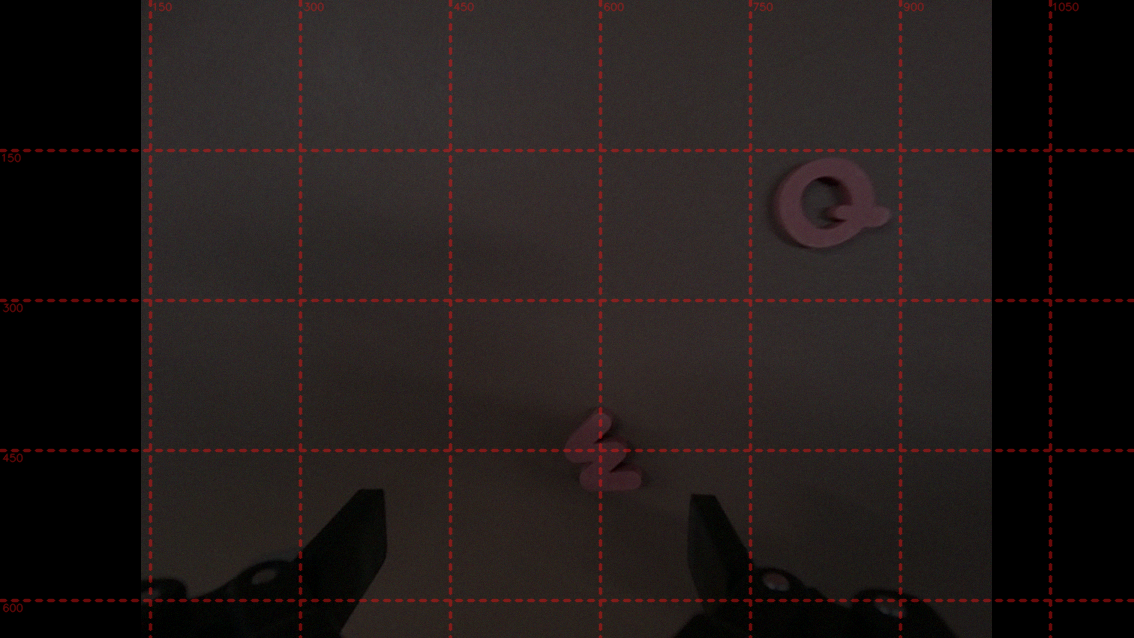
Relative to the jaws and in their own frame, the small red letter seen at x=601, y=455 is 2 cm to the right, 0 cm up and 5 cm forward.
